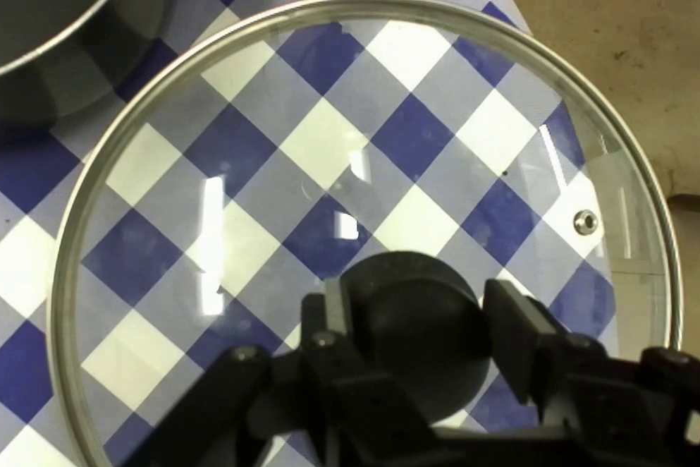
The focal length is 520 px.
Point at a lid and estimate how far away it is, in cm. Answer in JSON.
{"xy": [364, 128], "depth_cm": 32.6}
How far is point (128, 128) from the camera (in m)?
0.202
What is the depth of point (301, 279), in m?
0.315
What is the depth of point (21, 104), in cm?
23.3
